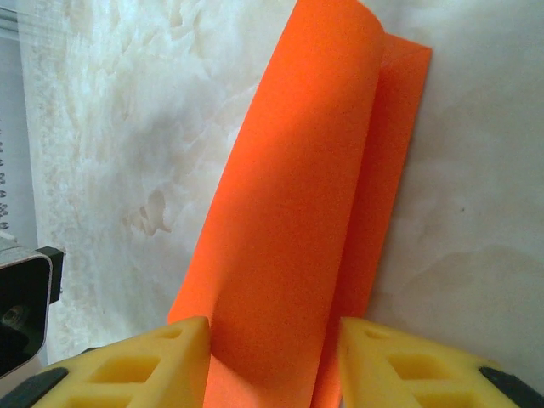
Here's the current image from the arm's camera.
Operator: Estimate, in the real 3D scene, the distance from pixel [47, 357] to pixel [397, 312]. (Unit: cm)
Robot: The actual distance between pixel [47, 357] and pixel [397, 312] is close to 69.7 cm.
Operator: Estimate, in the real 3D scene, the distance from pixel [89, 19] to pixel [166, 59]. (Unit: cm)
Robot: The actual distance between pixel [89, 19] and pixel [166, 59] is close to 15.9 cm.
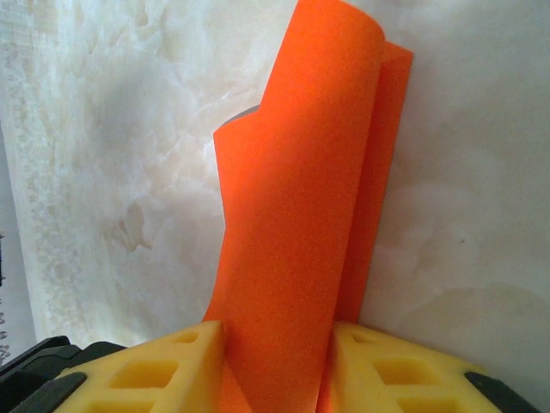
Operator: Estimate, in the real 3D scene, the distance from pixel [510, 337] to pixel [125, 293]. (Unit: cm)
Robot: The actual distance between pixel [510, 337] and pixel [125, 293] is close to 21.5 cm.
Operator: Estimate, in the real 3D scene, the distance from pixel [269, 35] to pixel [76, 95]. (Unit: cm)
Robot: The actual distance between pixel [269, 35] and pixel [76, 95] is close to 20.6 cm.
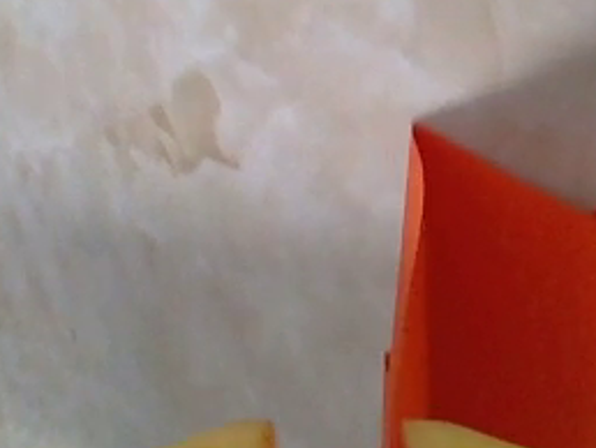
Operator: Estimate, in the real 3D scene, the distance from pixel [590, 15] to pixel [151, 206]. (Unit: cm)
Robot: The actual distance between pixel [590, 15] and pixel [151, 206] is close to 17.3 cm.
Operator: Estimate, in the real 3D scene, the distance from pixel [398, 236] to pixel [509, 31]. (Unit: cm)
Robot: The actual distance between pixel [398, 236] and pixel [509, 31] is close to 5.5 cm.
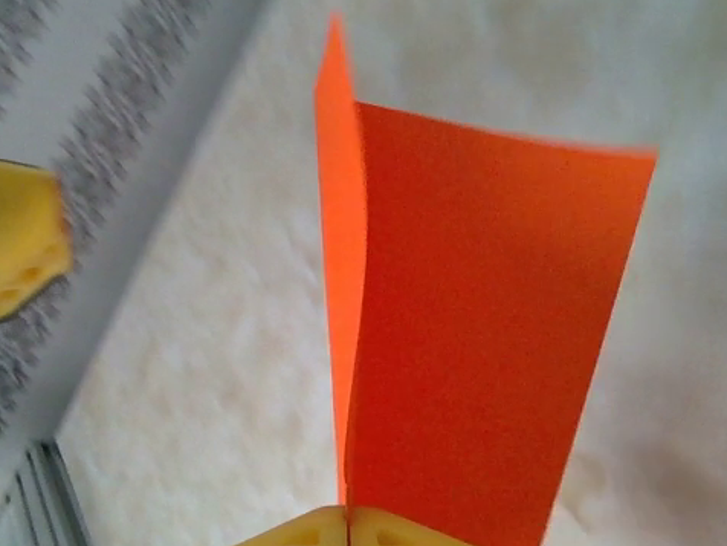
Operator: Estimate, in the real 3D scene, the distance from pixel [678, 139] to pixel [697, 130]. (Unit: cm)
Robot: The actual distance between pixel [678, 139] and pixel [697, 130] is close to 0.8 cm.
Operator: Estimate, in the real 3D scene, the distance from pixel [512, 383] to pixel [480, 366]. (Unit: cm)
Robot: The actual distance between pixel [512, 383] and pixel [480, 366] is close to 0.8 cm.
